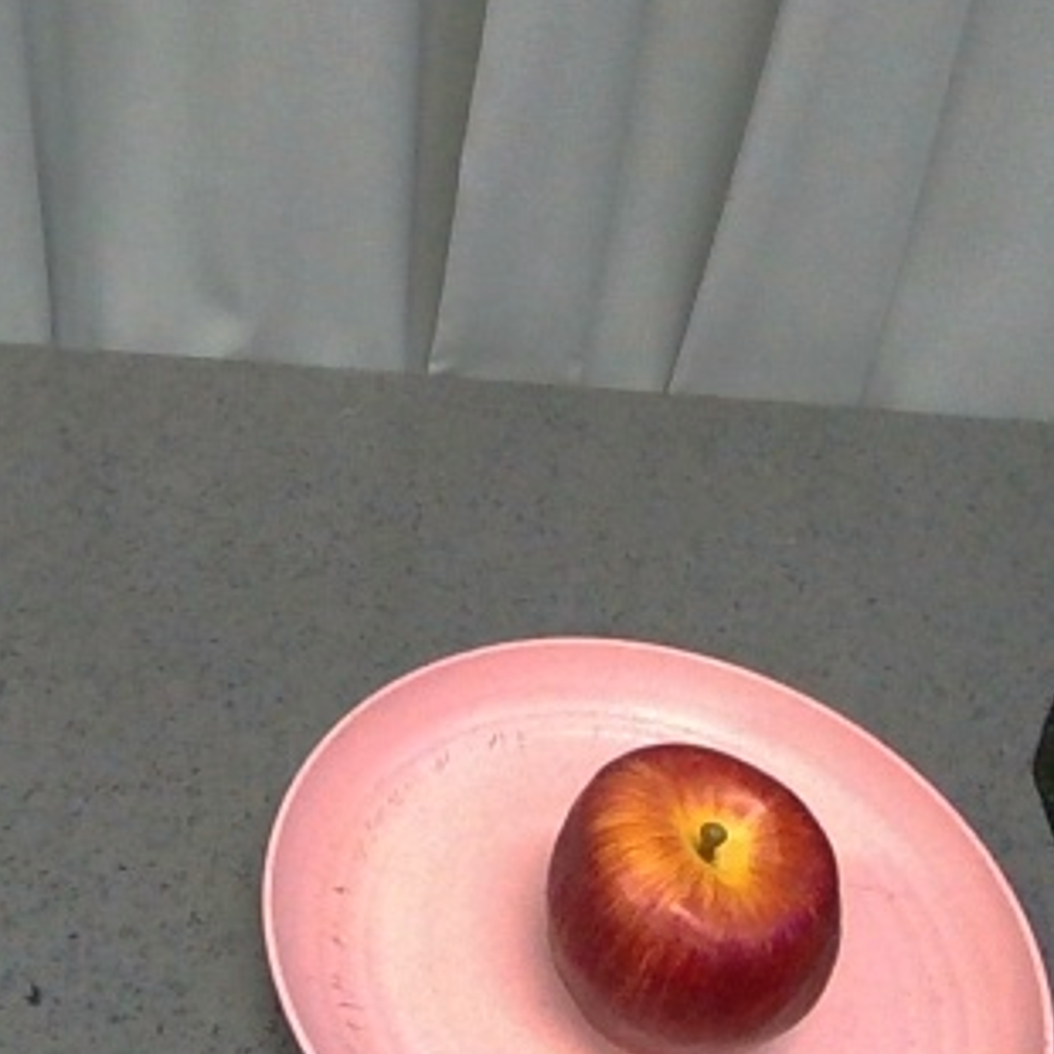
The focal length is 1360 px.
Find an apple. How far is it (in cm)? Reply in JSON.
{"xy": [695, 889], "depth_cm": 34.5}
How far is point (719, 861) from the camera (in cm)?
35.2
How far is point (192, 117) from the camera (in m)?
0.651
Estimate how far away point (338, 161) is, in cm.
65.4
